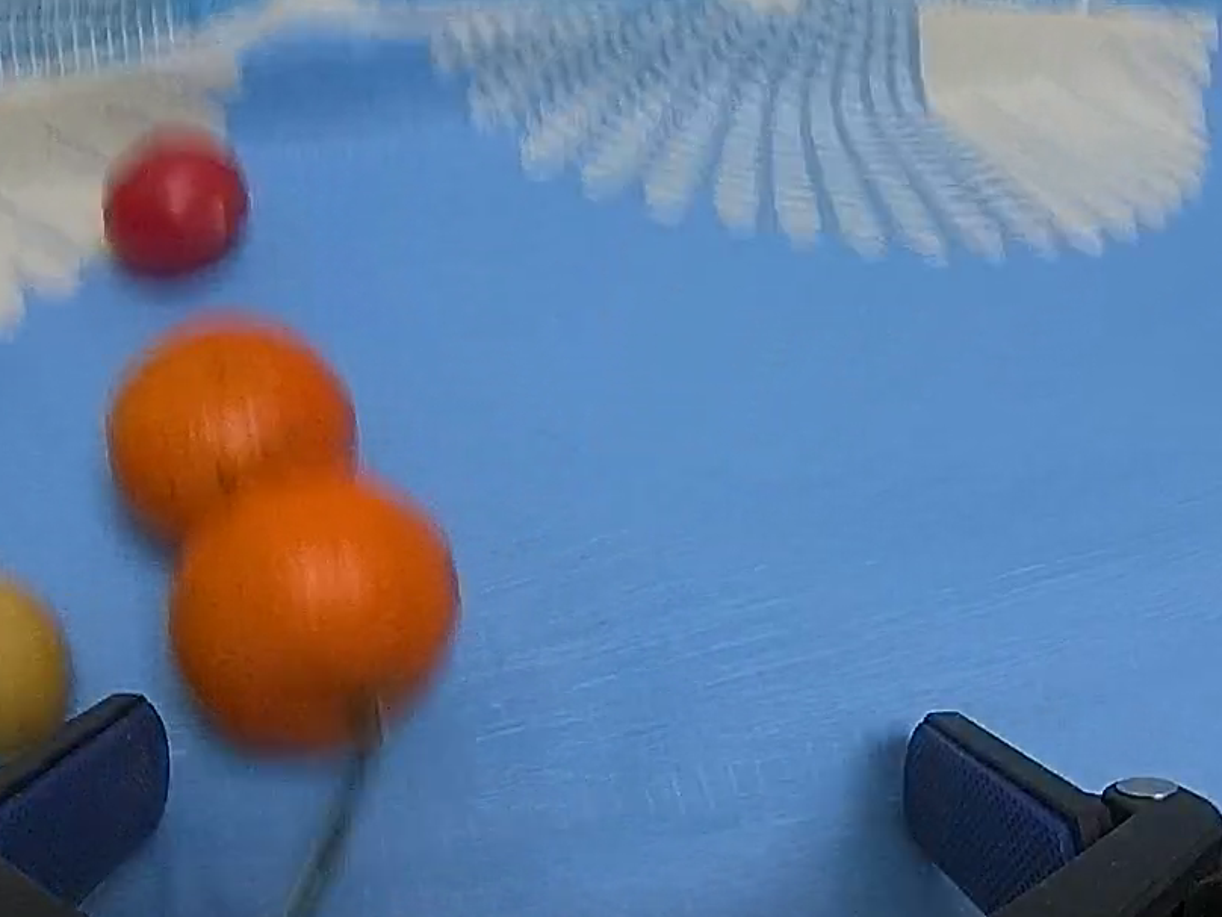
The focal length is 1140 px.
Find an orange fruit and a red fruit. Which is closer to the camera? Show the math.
Orange fruit: at (318, 592), depth ≈ 13.5 cm
Red fruit: at (174, 209), depth ≈ 21.7 cm
Compare the depths: 13.5 < 21.7
Answer: orange fruit
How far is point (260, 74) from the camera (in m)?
0.258
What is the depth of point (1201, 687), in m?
0.154
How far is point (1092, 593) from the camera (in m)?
0.168
